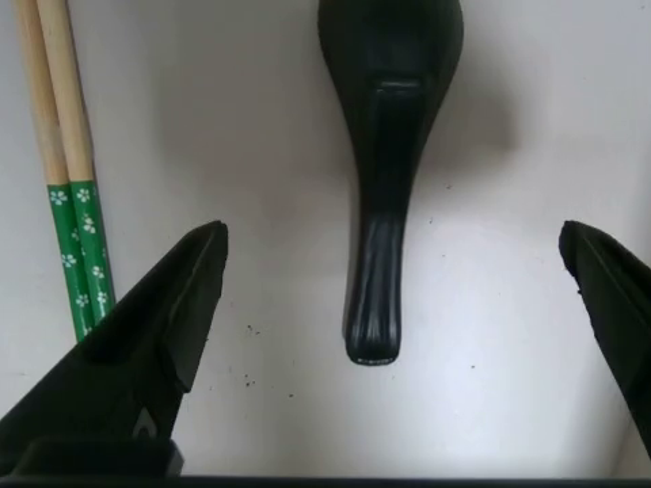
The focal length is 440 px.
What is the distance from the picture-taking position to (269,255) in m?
0.184

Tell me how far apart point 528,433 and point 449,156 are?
13.7cm

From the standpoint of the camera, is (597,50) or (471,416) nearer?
(597,50)

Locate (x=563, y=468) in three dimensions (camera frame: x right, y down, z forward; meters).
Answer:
(0.116, 0.110, 0.205)

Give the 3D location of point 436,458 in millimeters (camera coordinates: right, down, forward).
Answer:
(52, 102, 204)

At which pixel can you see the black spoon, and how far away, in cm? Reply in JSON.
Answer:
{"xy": [387, 163], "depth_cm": 15.2}

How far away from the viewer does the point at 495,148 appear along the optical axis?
16.4cm

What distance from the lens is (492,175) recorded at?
0.168 meters

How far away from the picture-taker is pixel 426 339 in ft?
0.616

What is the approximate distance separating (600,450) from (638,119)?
0.156 metres

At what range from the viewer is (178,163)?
0.571ft

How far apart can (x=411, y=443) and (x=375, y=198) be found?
0.120m

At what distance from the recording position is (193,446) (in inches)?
7.97

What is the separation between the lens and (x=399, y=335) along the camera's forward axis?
178 millimetres

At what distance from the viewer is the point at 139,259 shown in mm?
183

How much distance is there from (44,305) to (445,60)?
0.596 ft
